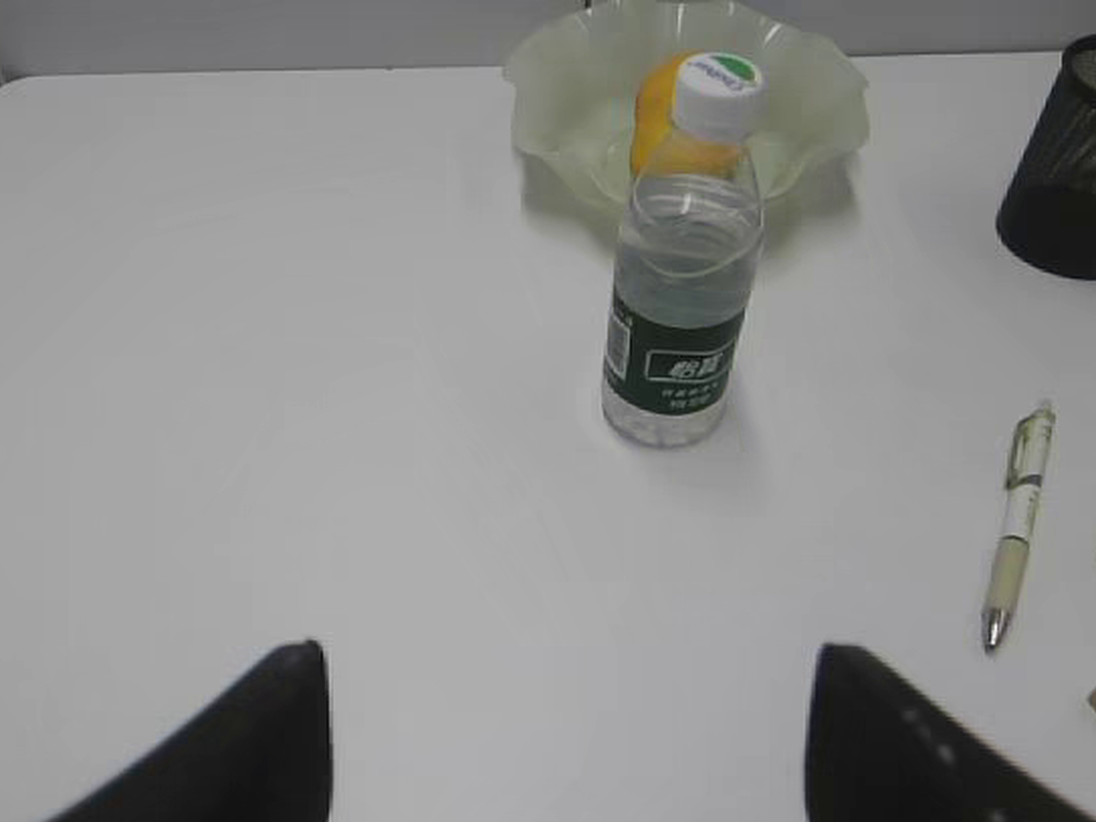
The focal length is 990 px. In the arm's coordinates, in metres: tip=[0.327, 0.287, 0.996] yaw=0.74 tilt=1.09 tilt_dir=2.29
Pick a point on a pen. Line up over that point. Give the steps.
Pen: pixel (1024, 473)
Where the gripper would land: below the image
Gap right in the image ≈ 0.213 m
Gap up in the image ≈ 0.224 m
Image right, in the arm's axes = (cos(yaw), sin(yaw)) = (cos(0.74), sin(0.74)) = (0.738, 0.674)
Image up, in the arm's axes = (-sin(yaw), cos(yaw)) = (-0.674, 0.738)
Move = gap right × image right + gap up × image up = 0.213 × (0.738, 0.674) + 0.224 × (-0.674, 0.738) = (0.006, 0.309) m
Goal = tip + move = (0.327, 0.287) + (0.006, 0.309) = (0.333, 0.596) m
Distance to move = √(0.006² + 0.309²) = 0.309 m
Lined up to begin with (within 0.02 m)? 0.309 ≥ 0.02, so no
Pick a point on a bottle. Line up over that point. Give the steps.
Bottle: pixel (689, 247)
Where the gripper would land: below the image
Gap right in the image ≈ 0.056 m
Gap up in the image ≈ 0.251 m
Image right, in the arm's axes = (cos(yaw), sin(yaw)) = (cos(0.74), sin(0.74)) = (0.738, 0.674)
Image up, in the arm's axes = (-sin(yaw), cos(yaw)) = (-0.674, 0.738)
Move = gap right × image right + gap up × image up = 0.056 × (0.738, 0.674) + 0.251 × (-0.674, 0.738) = (-0.128, 0.223) m
Goal = tip + move = (0.327, 0.287) + (-0.128, 0.223) = (0.199, 0.510) m
Distance to move = √((-0.128)² + 0.223²) = 0.257 m
Lined up to begin with (within 0.02 m)? 0.257 ≥ 0.02, so no
